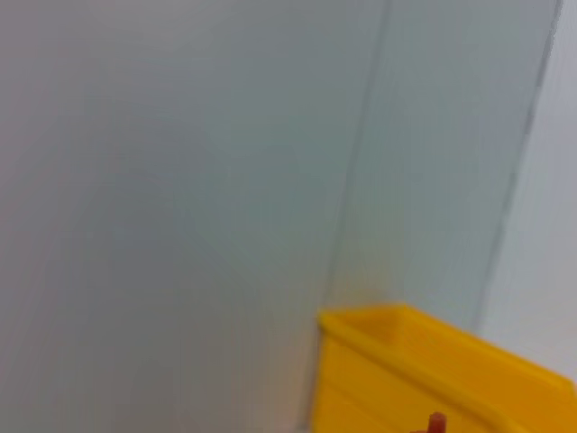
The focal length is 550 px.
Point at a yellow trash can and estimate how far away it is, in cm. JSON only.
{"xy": [424, 380], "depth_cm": 43.9}
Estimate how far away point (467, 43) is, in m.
0.60
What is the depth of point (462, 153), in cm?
65.3
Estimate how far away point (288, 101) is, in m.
0.42
